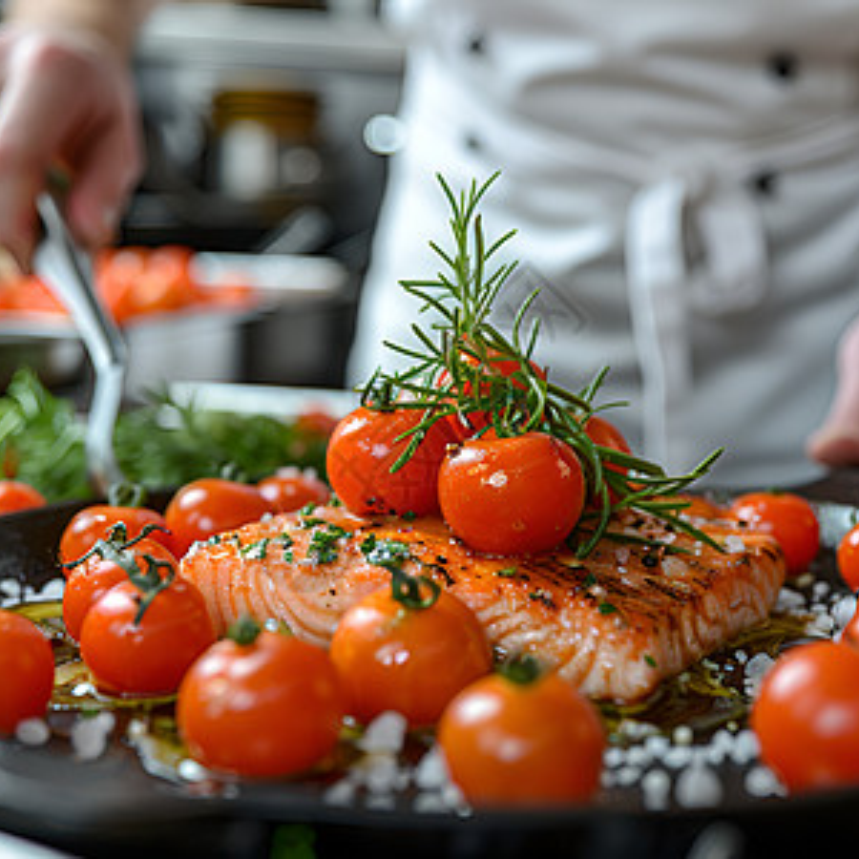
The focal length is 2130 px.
Tell me how far into the scene the salmon fillet seen at (513, 599) sits, measured from the camera. Use cm. Round it. Tell me briefly.
47cm.
From end to end, how long is the salmon fillet seen at (513, 599) in cm? Round it. Answer in a sentence.
That's around 13cm.
